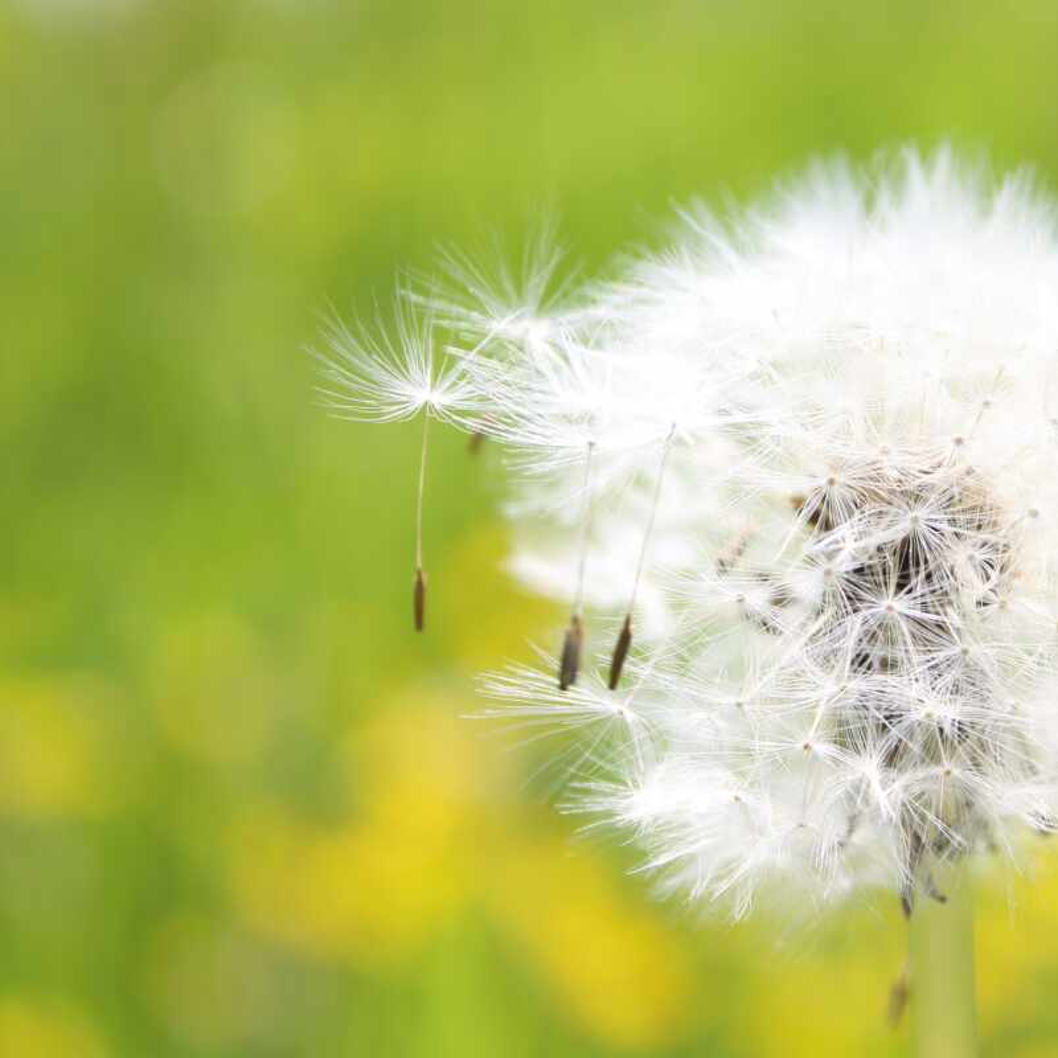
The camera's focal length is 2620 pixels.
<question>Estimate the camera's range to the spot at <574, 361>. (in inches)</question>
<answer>5.5 inches</answer>
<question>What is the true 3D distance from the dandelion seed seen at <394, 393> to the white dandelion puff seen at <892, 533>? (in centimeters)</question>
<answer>2.7 centimeters</answer>
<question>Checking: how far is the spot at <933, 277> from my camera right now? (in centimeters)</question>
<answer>14.5 centimeters</answer>
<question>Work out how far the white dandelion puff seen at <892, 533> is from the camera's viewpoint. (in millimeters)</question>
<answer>136 millimeters</answer>
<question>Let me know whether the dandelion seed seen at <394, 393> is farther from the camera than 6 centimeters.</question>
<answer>yep</answer>
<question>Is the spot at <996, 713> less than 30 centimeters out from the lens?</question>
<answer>yep</answer>
